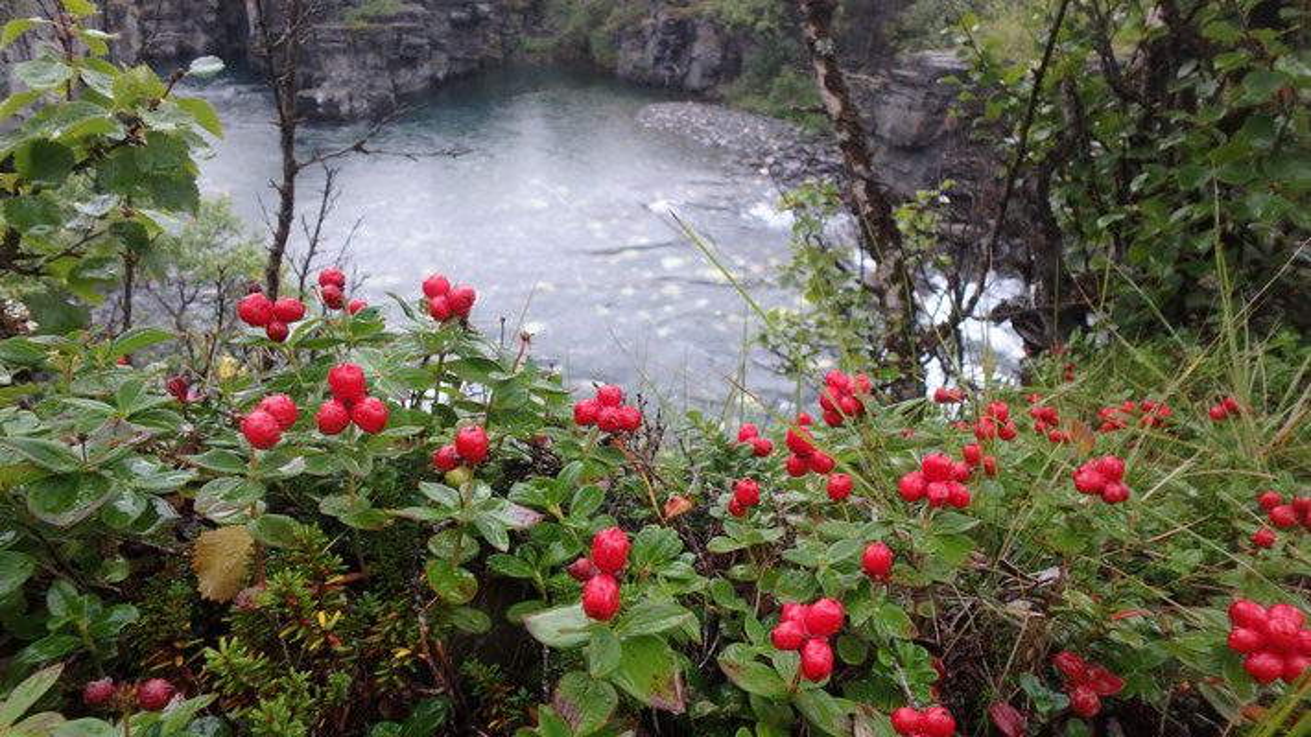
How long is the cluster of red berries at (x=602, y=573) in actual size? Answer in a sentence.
I make the cluster of red berries at (x=602, y=573) about 0.018 meters.

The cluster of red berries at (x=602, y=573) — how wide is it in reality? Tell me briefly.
Around 0.010 meters, I'd say.

